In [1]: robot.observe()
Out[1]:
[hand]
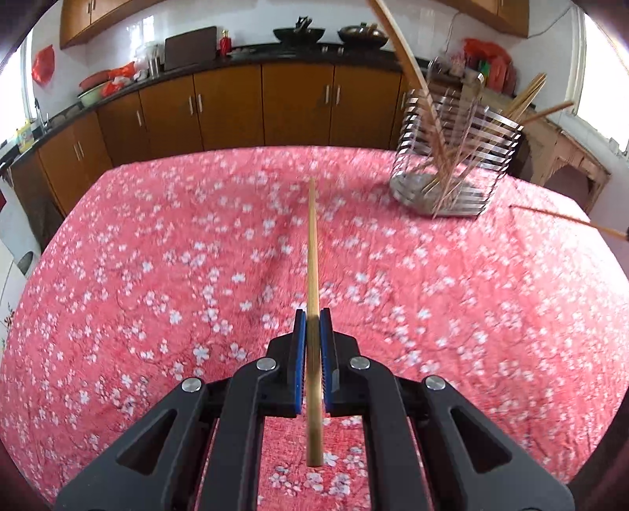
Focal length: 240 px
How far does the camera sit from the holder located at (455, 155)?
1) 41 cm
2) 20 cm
2
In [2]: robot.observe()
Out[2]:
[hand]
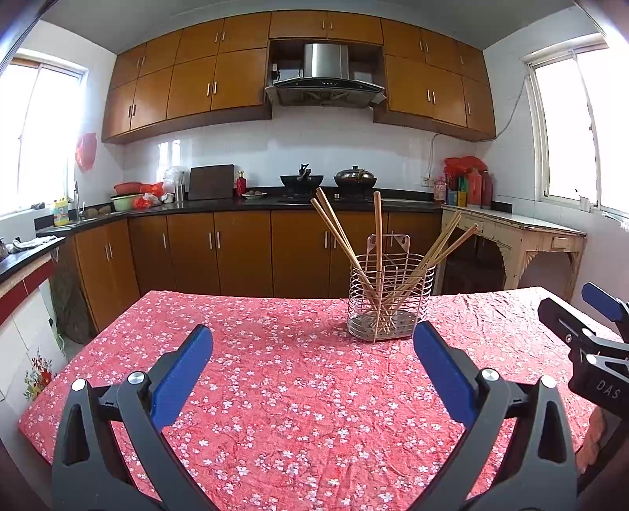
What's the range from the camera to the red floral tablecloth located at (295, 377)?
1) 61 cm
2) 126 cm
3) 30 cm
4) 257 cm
3
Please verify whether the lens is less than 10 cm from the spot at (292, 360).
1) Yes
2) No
2
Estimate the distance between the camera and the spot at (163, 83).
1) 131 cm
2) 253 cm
1
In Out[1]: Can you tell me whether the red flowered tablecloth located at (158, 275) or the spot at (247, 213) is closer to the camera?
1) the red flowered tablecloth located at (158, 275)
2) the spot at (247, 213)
1
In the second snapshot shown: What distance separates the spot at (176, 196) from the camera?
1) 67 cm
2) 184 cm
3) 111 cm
2
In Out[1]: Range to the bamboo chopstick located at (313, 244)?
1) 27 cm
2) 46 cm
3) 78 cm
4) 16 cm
4
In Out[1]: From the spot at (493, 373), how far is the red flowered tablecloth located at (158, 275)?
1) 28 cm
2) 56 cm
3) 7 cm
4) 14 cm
1
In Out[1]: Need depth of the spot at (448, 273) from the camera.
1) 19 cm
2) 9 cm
1
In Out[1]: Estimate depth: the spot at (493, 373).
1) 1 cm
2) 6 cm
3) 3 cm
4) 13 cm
4
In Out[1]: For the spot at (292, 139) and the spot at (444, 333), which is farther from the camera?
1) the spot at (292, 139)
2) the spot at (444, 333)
1
